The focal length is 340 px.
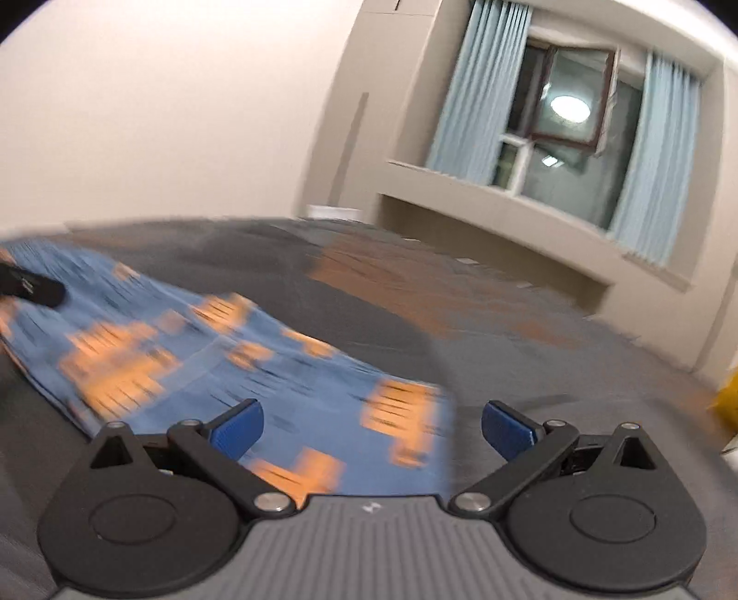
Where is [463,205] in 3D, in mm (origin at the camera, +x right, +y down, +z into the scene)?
(463, -596, 1656)

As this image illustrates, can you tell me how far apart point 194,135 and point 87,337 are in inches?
59.46

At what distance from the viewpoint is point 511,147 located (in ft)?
6.691

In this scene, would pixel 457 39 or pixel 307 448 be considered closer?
pixel 307 448

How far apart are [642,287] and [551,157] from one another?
48.65 inches

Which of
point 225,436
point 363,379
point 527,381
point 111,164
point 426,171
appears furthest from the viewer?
point 426,171

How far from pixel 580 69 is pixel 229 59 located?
2.386 meters

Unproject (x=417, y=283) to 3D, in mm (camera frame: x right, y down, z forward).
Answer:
(89, -78, 693)

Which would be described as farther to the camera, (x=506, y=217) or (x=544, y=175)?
(x=544, y=175)

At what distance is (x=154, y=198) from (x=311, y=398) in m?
1.509

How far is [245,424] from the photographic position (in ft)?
0.376

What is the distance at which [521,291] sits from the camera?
101.5cm

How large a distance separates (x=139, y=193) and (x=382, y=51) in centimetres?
158.1

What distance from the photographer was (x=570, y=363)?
0.518 metres

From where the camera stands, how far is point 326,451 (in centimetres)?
19.9

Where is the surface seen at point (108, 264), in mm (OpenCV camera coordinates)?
(-283, -60, 280)

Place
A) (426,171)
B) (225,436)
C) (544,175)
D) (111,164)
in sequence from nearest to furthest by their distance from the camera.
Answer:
(225,436) → (111,164) → (426,171) → (544,175)

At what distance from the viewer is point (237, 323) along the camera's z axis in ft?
0.986

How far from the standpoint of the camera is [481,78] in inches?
70.56

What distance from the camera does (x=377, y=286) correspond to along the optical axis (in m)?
0.580

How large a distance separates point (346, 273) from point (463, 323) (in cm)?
21.9

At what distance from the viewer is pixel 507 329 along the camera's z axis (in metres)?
0.588

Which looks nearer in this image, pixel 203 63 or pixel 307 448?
pixel 307 448
